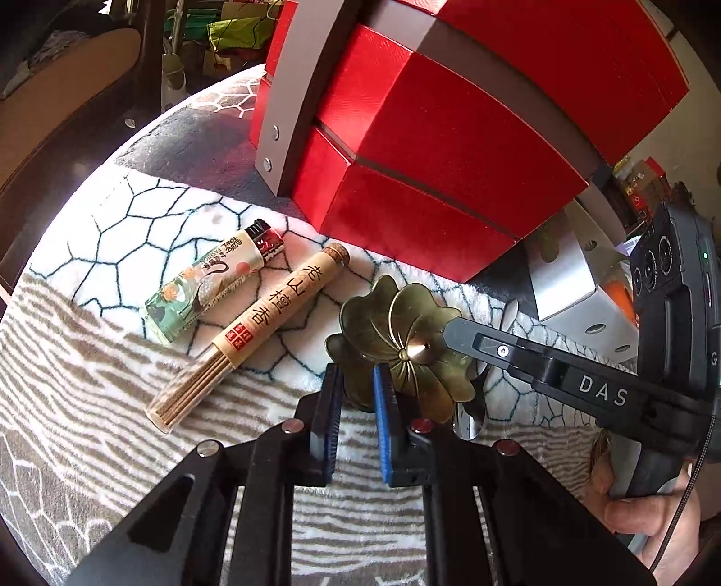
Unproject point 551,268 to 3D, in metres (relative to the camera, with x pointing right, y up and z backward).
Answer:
(0.177, 0.031, -0.212)

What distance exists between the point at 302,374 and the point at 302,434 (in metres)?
0.051

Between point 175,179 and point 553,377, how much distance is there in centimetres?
22.1

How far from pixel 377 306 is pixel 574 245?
0.624 ft

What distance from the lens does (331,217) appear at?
149 millimetres

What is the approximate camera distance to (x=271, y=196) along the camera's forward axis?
15.9 centimetres

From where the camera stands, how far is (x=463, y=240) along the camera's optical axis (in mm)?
151

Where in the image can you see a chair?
[68, 90]

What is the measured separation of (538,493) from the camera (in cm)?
4.6

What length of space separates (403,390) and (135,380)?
12.9 cm

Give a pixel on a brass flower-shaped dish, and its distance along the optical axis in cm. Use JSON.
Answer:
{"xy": [406, 334], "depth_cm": 15.0}

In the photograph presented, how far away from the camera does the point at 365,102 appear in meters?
0.094

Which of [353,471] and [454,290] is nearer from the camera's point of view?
[353,471]

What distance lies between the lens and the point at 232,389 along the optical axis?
10.7 cm

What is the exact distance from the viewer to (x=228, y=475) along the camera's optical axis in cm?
6.1

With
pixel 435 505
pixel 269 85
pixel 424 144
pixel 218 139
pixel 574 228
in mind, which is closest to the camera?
pixel 435 505

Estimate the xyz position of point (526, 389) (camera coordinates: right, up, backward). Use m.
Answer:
(0.124, -0.064, -0.174)

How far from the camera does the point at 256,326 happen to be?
11.0 cm

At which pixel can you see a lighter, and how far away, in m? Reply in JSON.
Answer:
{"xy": [212, 280], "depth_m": 0.113}

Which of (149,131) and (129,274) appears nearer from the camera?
(129,274)
